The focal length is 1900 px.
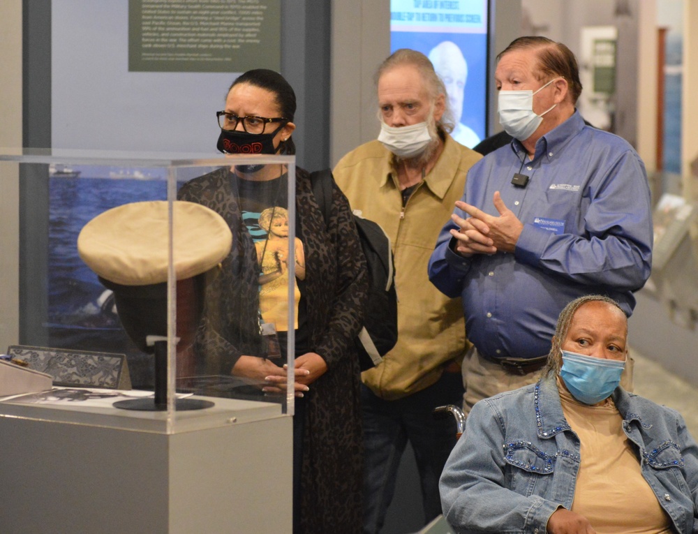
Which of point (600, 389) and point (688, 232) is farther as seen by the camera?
point (688, 232)

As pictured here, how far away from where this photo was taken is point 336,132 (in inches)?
320

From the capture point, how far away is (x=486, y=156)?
256 inches

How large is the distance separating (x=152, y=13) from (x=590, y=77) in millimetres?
21018

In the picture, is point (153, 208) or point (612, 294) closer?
point (153, 208)

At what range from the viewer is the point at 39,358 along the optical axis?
397cm

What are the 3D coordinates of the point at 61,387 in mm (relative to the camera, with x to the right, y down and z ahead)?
(-598, 249, 3937)

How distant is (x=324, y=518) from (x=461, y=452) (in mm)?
887

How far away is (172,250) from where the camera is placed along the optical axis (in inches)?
140

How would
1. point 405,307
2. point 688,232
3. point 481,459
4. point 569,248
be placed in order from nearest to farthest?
point 481,459 < point 569,248 < point 405,307 < point 688,232

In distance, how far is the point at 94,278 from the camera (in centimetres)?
373

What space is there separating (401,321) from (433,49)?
201 centimetres

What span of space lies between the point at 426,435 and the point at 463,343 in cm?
35

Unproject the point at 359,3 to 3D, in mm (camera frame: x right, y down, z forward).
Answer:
(43, -1132, 8133)

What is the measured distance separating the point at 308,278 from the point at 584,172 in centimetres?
111

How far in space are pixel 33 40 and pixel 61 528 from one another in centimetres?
435

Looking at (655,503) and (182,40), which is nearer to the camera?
(655,503)

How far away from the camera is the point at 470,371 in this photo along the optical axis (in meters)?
6.26

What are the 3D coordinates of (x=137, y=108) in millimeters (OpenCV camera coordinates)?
(-885, -662, 7918)

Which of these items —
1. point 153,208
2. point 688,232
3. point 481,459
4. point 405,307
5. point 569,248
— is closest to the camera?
point 153,208

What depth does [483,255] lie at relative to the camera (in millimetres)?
6074

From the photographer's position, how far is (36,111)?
25.7 ft

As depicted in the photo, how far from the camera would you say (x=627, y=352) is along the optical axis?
5.20 m
